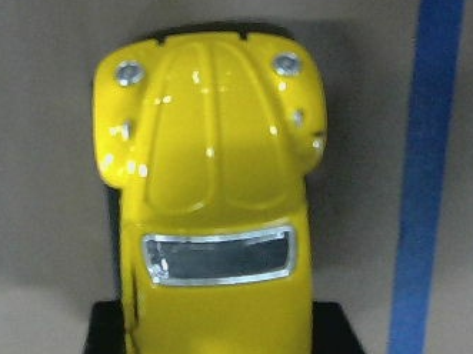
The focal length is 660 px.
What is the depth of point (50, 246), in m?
0.162
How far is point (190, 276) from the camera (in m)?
0.131
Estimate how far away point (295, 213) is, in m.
0.133
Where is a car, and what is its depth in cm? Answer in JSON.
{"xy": [209, 221], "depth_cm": 13.1}
